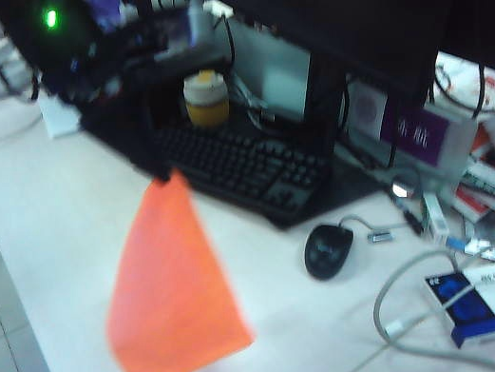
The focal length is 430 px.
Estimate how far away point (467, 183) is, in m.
0.654
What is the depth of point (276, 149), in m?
0.755
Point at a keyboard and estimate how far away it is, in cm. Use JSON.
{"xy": [266, 176], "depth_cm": 71.4}
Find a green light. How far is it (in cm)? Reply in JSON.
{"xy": [50, 14], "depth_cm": 28.4}
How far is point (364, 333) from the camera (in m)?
0.538
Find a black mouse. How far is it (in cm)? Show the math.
Location: (329, 242)
Endpoints: (306, 244), (345, 258)
Size in the image = √((345 − 306)² + (258 − 244)²) = 41 px
Actual size ≈ 5.9 cm
Depth = focal length × actual size ÷ size in the image = 430 × 5.9 ÷ 41 = 61.9 cm
